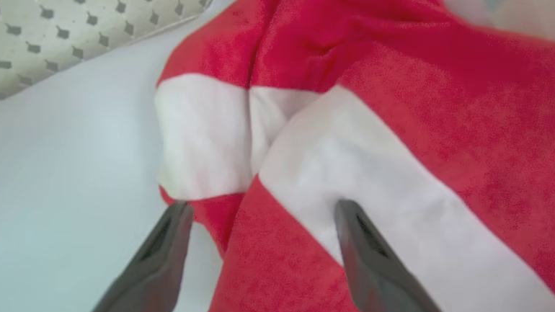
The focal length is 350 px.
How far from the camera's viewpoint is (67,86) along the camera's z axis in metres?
0.15

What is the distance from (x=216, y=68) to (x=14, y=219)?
0.341 ft

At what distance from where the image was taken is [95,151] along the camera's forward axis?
151 millimetres

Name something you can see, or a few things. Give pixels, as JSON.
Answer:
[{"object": "clothing", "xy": [406, 123]}]

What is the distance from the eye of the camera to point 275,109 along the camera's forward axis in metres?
0.14

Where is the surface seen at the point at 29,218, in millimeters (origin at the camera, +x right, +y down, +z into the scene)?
(-103, 26, 138)

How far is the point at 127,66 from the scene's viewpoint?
159 mm

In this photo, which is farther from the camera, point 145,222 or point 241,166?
point 145,222

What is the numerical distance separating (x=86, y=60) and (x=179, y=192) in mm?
79

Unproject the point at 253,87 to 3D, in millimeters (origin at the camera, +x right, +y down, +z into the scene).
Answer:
(-9, -26, 138)

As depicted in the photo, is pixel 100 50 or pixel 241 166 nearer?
pixel 241 166

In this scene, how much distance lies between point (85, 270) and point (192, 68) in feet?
0.32

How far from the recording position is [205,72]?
0.435 ft

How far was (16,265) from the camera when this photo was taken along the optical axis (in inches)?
5.30

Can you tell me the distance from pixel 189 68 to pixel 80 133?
0.06 m

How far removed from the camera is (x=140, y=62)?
0.16 metres

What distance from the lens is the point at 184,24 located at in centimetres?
16.8

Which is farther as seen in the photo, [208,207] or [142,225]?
[142,225]
